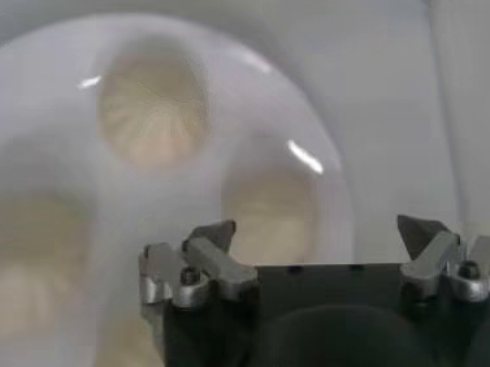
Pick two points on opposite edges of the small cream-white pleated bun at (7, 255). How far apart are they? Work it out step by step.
True span ≈ 8.4 cm
Edges: (7, 198), (7, 336)
Span in the image = 336 - 198 = 138 px
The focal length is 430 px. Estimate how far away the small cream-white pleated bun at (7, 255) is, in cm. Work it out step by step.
Depth = focal length × true span / span in the image = 430 × 8.4 / 138 = 26.2 cm
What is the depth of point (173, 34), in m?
0.34
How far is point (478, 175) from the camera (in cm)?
46.3
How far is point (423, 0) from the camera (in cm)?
52.7
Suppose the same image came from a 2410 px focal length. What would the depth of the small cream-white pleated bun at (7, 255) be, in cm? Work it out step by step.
Depth = focal length × true span / span in the image = 2410 × 8.4 / 138 = 146.7 cm
